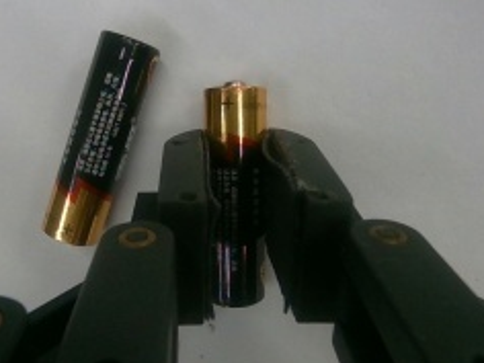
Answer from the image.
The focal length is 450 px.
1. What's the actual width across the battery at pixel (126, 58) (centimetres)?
1.4
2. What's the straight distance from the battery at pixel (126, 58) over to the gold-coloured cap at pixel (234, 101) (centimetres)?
2.7
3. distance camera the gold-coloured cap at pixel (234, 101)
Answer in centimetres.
9.0
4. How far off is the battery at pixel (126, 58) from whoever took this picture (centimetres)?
9.8
